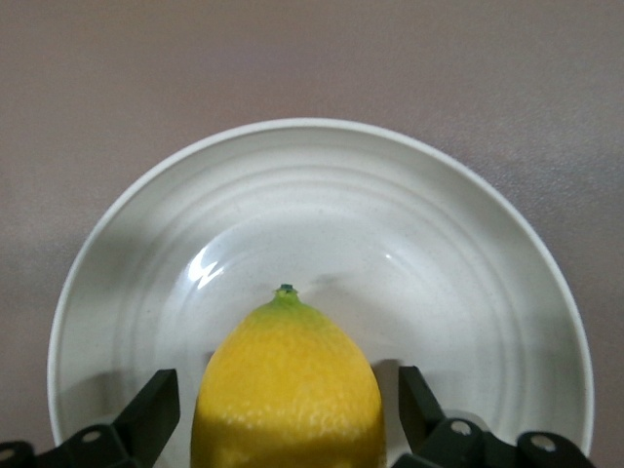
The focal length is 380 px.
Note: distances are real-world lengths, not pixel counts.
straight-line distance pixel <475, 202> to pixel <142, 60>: 148 millimetres
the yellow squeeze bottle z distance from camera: not in frame
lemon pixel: <288, 390>
